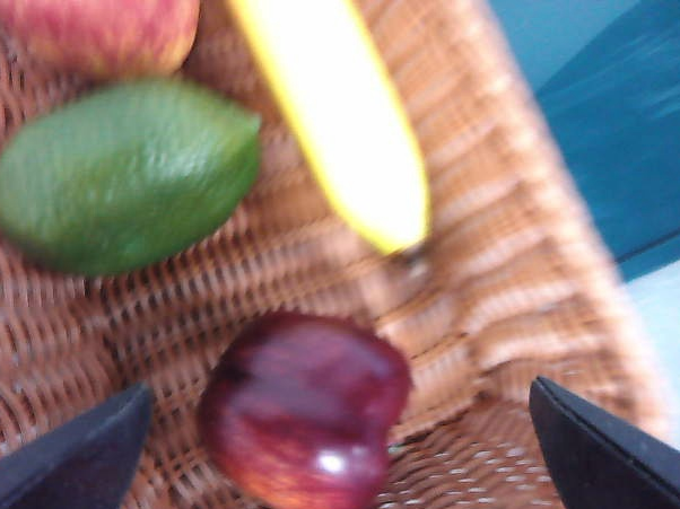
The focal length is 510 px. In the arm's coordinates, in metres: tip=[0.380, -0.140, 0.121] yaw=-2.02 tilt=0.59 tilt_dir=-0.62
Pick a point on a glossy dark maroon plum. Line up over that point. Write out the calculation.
Glossy dark maroon plum: at (305, 395)
Spot straight below the gripper: (336, 394)
Offset right in the picture: about -0.009 m
Offset up in the picture: about 0.000 m
Picture right, in the arm's axes = (cos(yaw), sin(yaw)) = (cos(-2.02), sin(-2.02)) = (-0.434, -0.901)
Picture up, in the arm's axes = (-sin(yaw), cos(yaw)) = (0.901, -0.434)
Move = offset right * picture right + offset up * picture up = -0.009 * (-0.434, -0.901) + 0.000 * (0.901, -0.434) = (0.004, 0.008) m
Target = tip + move = (0.380, -0.140) + (0.004, 0.008) = (0.384, -0.132) m
Distance to move = sqrt(0.004^2 + 0.008^2) = 0.009 m
Already lined up (within 0.02 m)? 0.009 < 0.02, so yes
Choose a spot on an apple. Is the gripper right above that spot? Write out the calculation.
Apple: at (94, 38)
Spot straight below the gripper: (336, 394)
Offset right in the picture: about -0.073 m
Offset up in the picture: about 0.106 m
Picture right, in the arm's axes = (cos(yaw), sin(yaw)) = (cos(-2.02), sin(-2.02)) = (-0.434, -0.901)
Picture up, in the arm's axes = (-sin(yaw), cos(yaw)) = (0.901, -0.434)
Move = offset right * picture right + offset up * picture up = -0.073 * (-0.434, -0.901) + 0.106 * (0.901, -0.434) = (0.127, 0.020) m
Target = tip + move = (0.380, -0.140) + (0.127, 0.020) = (0.507, -0.120) m
Distance to move = sqrt(0.127^2 + 0.020^2) = 0.129 m
Lined up (within 0.02 m)? 0.129 >= 0.02, so no
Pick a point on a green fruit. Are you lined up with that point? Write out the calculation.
Green fruit: at (129, 174)
Spot straight below the gripper: (336, 394)
Offset right in the picture: about -0.061 m
Offset up in the picture: about 0.065 m
Picture right, in the arm's axes = (cos(yaw), sin(yaw)) = (cos(-2.02), sin(-2.02)) = (-0.434, -0.901)
Picture up, in the arm's axes = (-sin(yaw), cos(yaw)) = (0.901, -0.434)
Move = offset right * picture right + offset up * picture up = -0.061 * (-0.434, -0.901) + 0.065 * (0.901, -0.434) = (0.085, 0.027) m
Target = tip + move = (0.380, -0.140) + (0.085, 0.027) = (0.465, -0.113) m
Distance to move = sqrt(0.085^2 + 0.027^2) = 0.089 m
Lined up (within 0.02 m)? 0.089 >= 0.02, so no
